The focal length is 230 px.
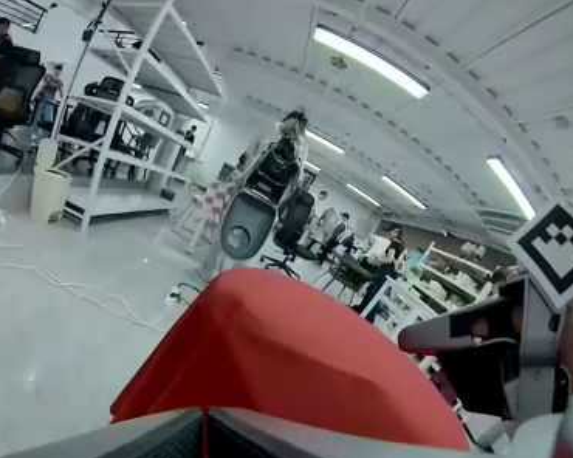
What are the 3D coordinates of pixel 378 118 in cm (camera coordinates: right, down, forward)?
(144.4, -169.2, 375.3)

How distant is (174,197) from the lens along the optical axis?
3.251 metres

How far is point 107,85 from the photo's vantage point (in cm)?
186.2

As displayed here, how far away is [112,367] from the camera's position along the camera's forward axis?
1.861 feet

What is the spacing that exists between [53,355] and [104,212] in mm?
1385

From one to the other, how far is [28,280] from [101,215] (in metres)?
1.329

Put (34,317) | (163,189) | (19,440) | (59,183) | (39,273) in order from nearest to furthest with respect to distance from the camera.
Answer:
(19,440) → (34,317) → (39,273) → (59,183) → (163,189)

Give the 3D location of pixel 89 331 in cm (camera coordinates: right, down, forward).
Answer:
(-76.3, 37.9, 63.5)

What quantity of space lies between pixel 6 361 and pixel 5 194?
1.432m

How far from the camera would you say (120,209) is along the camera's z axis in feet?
5.734

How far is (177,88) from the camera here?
189.1 cm

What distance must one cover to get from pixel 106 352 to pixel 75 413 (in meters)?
0.294

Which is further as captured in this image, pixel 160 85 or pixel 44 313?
pixel 160 85

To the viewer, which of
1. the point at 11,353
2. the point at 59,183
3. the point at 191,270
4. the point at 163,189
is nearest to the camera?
the point at 11,353

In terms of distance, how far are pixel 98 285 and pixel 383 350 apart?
4.131 ft

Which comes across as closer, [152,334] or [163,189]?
[152,334]

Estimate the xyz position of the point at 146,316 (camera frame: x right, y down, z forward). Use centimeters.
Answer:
(-67.3, 41.3, 94.5)

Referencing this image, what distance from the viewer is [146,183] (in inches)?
122.06

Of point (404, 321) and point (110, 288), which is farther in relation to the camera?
point (404, 321)

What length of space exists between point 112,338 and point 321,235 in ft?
16.998

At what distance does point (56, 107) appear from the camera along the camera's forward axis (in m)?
2.042

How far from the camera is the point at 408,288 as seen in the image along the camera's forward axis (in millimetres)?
2254

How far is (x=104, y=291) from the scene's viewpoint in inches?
36.00
